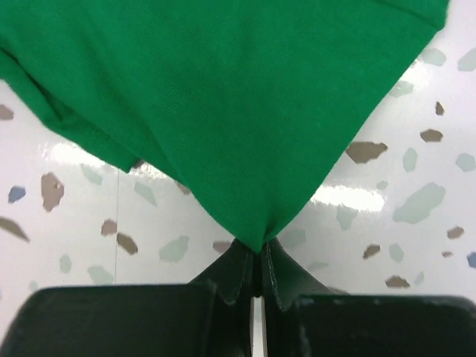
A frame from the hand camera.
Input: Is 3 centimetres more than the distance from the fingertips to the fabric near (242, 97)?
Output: no
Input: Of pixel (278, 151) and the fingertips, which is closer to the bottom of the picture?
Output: the fingertips
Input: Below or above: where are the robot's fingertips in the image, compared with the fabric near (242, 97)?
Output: below
